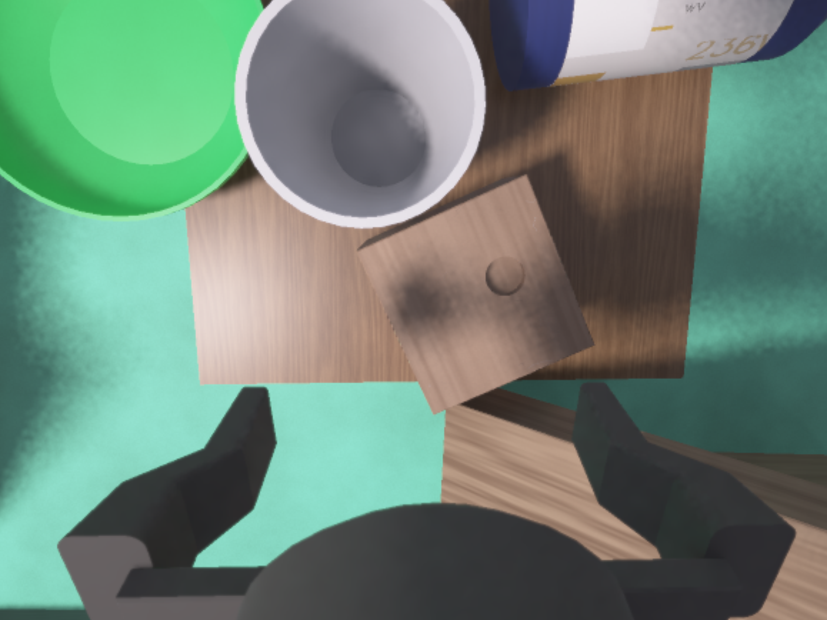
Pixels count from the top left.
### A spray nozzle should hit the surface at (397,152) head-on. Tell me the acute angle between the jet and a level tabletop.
around 90 deg

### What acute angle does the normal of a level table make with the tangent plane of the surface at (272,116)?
around 7 deg

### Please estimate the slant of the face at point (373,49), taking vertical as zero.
around 7 deg

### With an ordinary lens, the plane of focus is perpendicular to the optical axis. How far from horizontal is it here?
around 13 deg

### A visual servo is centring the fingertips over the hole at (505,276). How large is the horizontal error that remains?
around 0.042 meters

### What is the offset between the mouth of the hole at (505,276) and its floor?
around 0.005 meters

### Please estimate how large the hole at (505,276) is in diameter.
around 0.015 meters

